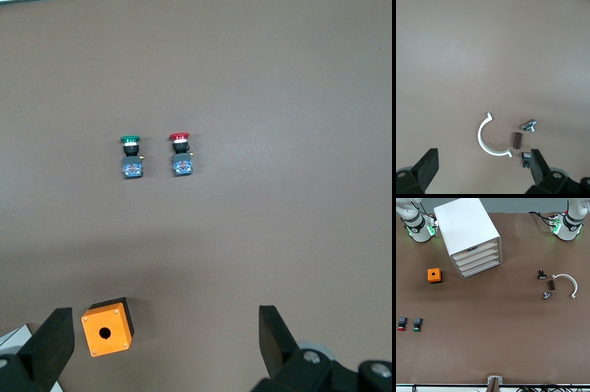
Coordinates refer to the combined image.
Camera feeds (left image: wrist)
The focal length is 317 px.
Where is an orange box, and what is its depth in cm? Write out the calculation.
Location: (107, 326)
Opposite edges: (101, 303), (113, 353)
Size in the image = √((113 − 101)² + (353 − 303)²) = 51 px
Physical size ≈ 9.2 cm
Depth = focal length × physical size / size in the image = 317 × 9.2 / 51 = 57.2 cm
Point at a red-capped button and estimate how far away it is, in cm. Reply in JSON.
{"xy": [181, 155], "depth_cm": 59.5}
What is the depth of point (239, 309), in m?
0.638
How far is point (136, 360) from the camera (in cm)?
64.8
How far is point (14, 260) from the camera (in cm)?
63.9
